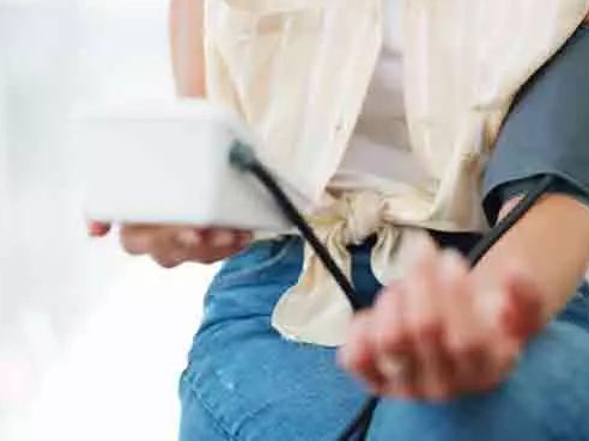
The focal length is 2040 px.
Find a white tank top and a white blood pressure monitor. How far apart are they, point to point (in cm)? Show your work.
White tank top: pixel (384, 100), depth ≈ 156.9 cm
White blood pressure monitor: pixel (169, 166), depth ≈ 124.6 cm
Difference across the image ≈ 14.6 cm
Depth difference = 156.9 - 124.6 = 32.3 cm
Distance = √(difference across the image² + depth difference²) = √(14.6² + 32.3²) = 35.4 cm
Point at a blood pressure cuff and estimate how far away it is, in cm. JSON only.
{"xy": [572, 123], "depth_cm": 141.3}
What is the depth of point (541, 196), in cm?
136.8
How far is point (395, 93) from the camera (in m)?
1.57
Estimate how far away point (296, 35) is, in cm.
157.2
